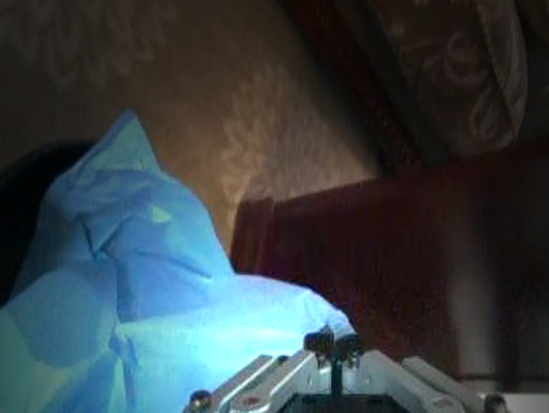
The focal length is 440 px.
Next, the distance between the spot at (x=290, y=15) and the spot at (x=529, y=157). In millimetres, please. 637
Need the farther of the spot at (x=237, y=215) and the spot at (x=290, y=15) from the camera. spot at (x=290, y=15)
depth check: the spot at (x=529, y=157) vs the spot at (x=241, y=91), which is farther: spot at (x=241, y=91)
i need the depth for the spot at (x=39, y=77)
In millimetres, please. 590
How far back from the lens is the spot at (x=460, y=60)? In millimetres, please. 850
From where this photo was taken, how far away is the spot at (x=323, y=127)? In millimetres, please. 1132
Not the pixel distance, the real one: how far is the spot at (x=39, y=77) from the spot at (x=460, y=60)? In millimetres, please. 729
